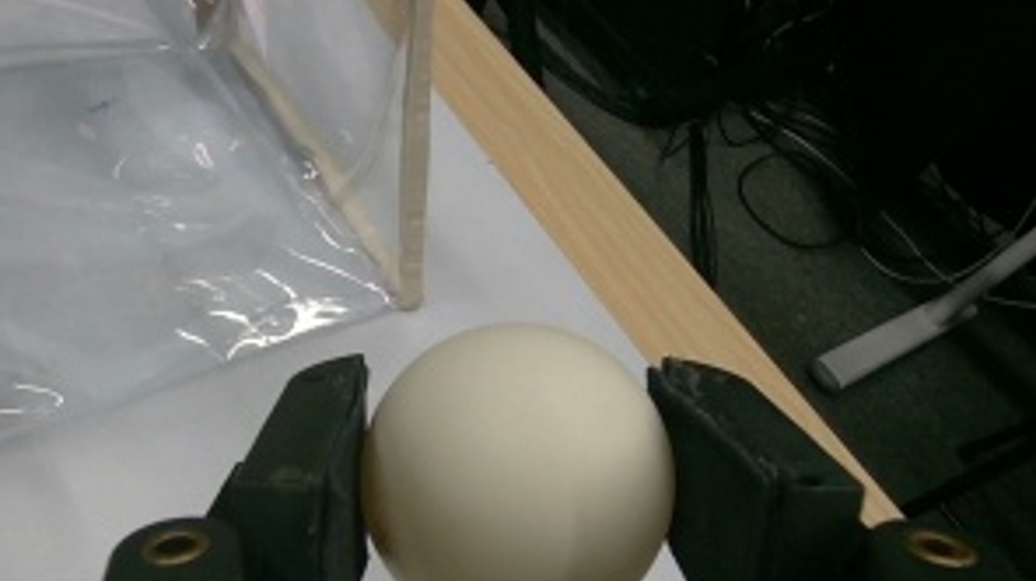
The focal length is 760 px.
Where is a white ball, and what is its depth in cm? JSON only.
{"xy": [516, 449], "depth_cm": 8.2}
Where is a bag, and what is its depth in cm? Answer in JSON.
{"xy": [68, 176], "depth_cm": 35.1}
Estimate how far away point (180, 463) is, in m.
0.29
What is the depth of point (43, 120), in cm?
36.5
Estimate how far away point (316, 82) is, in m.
0.43
